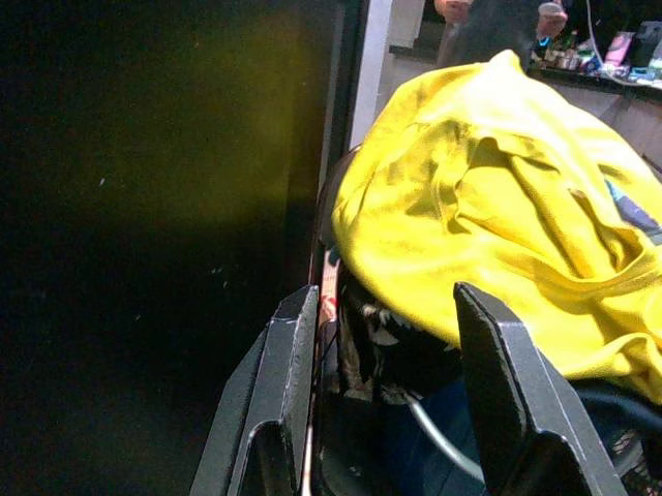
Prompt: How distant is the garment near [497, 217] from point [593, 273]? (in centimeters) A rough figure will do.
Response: 8 centimeters.

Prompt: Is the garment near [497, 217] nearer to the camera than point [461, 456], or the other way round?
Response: The garment near [497, 217].

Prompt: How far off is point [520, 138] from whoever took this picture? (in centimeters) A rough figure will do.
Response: 34 centimeters.

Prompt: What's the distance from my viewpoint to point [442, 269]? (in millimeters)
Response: 332 millimeters.

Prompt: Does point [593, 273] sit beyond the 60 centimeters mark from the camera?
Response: No.

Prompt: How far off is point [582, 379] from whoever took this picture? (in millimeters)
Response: 297 millimeters.

